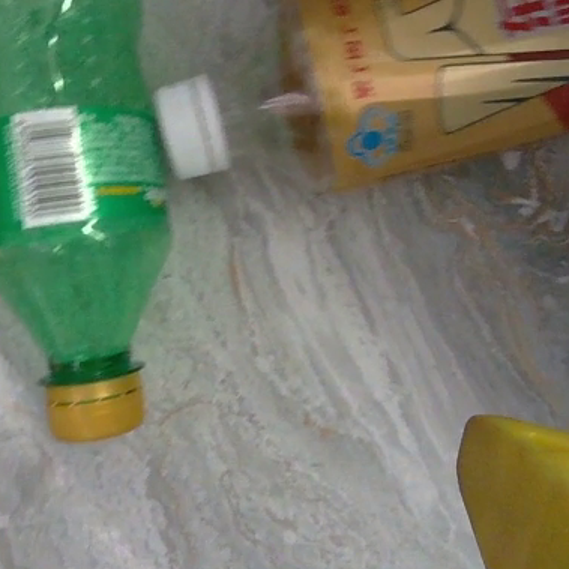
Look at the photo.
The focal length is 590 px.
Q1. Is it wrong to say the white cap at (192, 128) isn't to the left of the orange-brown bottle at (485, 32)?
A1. yes

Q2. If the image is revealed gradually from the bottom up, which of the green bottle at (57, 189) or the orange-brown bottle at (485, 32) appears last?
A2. the orange-brown bottle

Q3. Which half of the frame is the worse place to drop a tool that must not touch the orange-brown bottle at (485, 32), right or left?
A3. right

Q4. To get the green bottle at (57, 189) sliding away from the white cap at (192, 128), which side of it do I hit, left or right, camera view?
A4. right

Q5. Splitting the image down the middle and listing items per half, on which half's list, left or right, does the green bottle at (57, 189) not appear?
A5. right

